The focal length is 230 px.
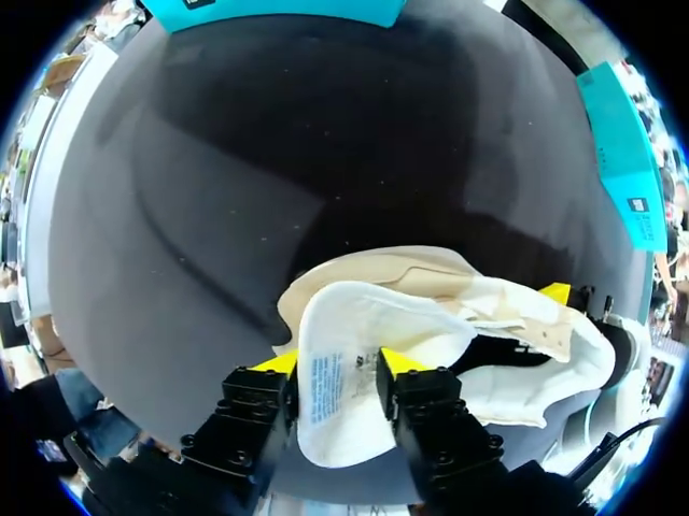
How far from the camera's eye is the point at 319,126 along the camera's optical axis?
162 millimetres

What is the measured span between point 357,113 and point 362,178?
6.2 centimetres

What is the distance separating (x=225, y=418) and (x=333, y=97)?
0.744ft

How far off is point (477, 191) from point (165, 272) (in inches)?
11.73

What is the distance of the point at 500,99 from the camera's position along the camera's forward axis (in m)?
0.162

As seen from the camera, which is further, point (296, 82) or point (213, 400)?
point (213, 400)

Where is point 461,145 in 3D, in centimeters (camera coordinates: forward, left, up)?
(16.8, -10.8, 10.7)

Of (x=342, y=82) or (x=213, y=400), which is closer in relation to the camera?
(x=342, y=82)

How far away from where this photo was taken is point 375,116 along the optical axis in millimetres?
163

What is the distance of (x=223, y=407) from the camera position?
0.219ft

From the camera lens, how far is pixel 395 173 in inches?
6.62

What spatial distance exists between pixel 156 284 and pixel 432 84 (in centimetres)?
33.6

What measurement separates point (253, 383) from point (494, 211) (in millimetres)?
224

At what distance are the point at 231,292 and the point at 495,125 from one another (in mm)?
303

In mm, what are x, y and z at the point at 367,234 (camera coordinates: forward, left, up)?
(171, -19, 21)

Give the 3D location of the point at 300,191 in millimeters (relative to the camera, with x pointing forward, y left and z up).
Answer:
(167, 32, 55)

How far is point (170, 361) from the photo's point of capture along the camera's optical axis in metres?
0.176

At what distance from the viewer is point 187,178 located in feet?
0.530

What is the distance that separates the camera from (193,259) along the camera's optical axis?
0.168 metres

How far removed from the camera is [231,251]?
169 millimetres
